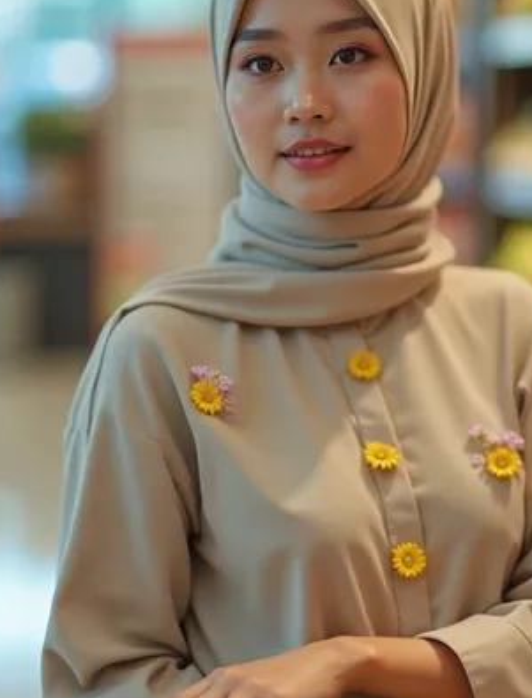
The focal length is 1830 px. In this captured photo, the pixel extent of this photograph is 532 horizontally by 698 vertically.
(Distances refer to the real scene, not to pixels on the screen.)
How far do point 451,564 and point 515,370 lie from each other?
0.25 meters

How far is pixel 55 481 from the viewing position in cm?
826

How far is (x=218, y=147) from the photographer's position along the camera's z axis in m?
12.6

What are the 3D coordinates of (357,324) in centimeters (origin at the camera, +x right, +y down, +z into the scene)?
(10, -3, 205)

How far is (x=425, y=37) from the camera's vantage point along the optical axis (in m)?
2.05

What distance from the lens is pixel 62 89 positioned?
1337 centimetres

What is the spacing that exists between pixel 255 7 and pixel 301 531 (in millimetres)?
557

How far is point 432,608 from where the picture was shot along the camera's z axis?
1955 mm

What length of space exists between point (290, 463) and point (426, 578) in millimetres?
193

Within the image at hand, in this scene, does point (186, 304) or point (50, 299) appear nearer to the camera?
point (186, 304)

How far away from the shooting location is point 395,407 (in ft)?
6.58

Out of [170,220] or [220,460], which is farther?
[170,220]

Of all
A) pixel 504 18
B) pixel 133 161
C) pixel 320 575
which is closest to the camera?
pixel 320 575

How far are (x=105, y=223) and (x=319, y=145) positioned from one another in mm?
10596

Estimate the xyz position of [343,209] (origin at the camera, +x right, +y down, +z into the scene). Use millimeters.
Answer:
(87, -156, 2035)

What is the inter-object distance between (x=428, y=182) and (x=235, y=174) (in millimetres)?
11128

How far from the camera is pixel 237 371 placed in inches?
77.4

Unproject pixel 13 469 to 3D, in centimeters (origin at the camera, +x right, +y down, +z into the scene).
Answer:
(-118, 56, 858)

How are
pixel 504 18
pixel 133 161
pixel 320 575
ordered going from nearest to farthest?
pixel 320 575 → pixel 504 18 → pixel 133 161

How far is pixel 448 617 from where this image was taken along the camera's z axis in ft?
6.40

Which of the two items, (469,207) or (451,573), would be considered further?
(469,207)

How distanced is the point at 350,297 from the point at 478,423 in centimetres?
20

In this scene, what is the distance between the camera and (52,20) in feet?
44.0
